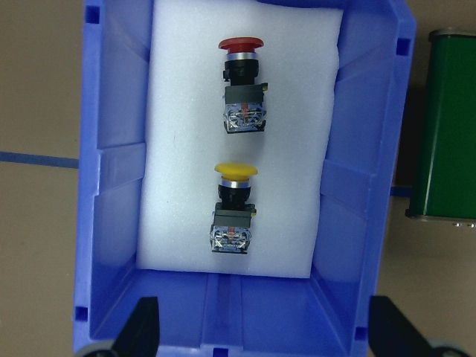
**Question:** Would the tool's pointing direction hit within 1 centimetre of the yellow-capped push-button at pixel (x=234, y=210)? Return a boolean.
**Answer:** false

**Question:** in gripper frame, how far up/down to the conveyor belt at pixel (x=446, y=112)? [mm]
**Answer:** up 99 millimetres

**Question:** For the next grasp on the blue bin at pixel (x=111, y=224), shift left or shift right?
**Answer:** left

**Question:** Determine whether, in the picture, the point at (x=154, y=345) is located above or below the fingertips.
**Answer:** below

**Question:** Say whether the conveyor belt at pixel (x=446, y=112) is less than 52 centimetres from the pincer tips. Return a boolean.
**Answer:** true

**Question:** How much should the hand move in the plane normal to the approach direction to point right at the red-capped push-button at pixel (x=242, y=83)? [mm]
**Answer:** left 11 millimetres, up 123 millimetres

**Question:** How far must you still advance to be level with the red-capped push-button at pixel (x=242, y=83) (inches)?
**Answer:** 6 inches

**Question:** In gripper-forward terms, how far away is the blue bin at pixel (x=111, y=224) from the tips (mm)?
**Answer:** 100 millimetres

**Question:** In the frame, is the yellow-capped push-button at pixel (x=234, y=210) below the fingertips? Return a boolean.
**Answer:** false

